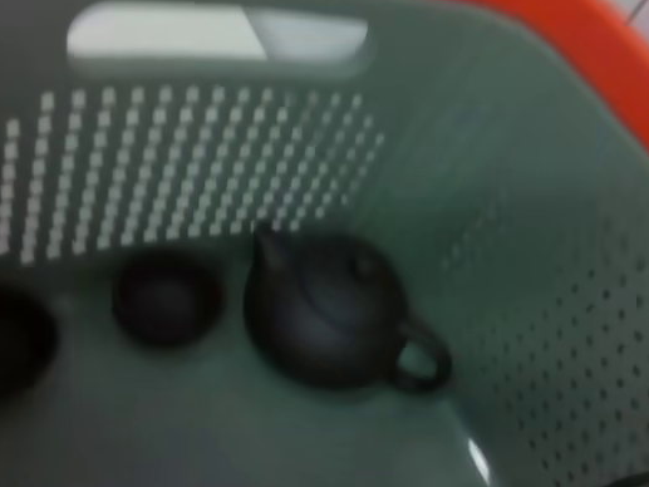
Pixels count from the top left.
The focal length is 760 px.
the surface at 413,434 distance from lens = 0.363 m
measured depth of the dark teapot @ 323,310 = 0.330 m
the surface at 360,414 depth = 0.359 m
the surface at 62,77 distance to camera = 0.252 m
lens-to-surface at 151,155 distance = 0.300 m
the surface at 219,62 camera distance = 0.278 m
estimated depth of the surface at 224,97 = 0.292 m
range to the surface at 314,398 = 0.355 m
